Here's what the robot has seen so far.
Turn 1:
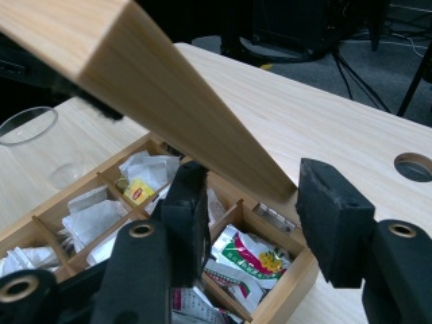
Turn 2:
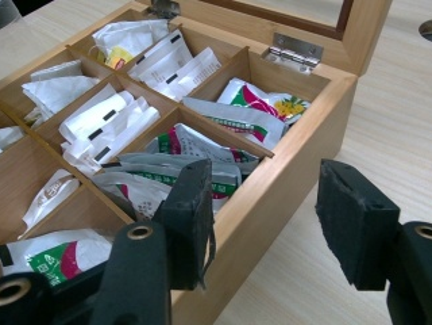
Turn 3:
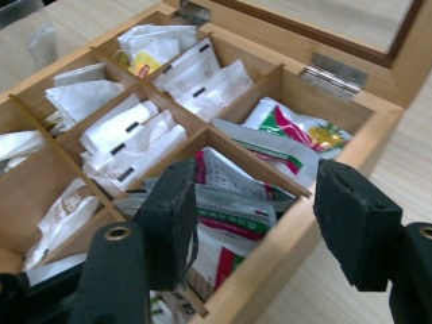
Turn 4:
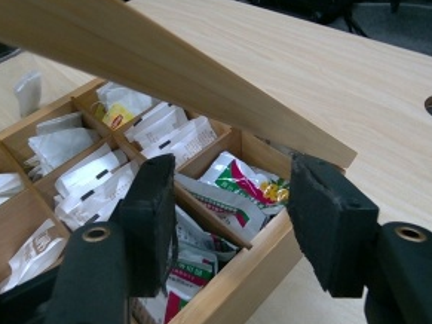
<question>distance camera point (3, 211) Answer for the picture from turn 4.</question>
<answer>about 212 mm</answer>
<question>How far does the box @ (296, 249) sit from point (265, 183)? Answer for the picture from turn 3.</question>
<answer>about 36 mm</answer>
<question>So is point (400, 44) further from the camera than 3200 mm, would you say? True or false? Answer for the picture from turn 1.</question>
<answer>false</answer>
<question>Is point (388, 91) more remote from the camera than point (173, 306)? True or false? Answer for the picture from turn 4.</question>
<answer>true</answer>
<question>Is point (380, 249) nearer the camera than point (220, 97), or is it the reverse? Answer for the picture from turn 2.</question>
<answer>point (380, 249)</answer>
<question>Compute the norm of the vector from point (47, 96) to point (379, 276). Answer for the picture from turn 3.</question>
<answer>about 214 mm</answer>
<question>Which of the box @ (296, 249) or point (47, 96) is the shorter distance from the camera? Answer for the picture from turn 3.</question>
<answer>the box @ (296, 249)</answer>
